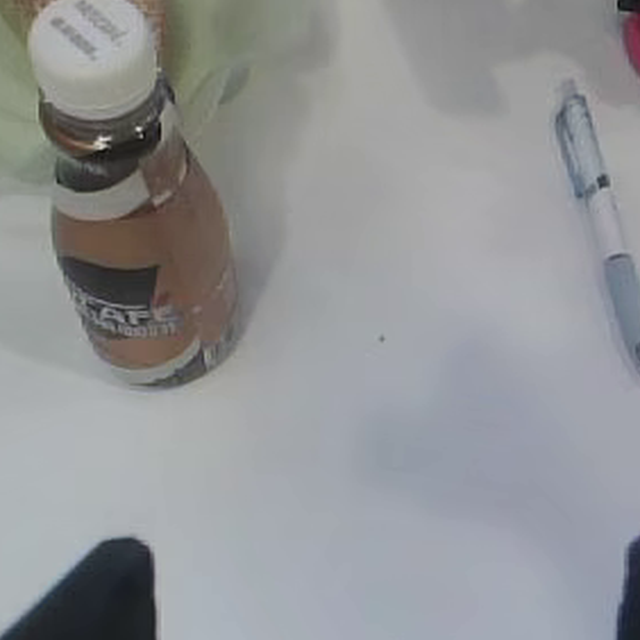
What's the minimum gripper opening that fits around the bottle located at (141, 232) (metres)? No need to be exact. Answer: Approximately 0.05 m
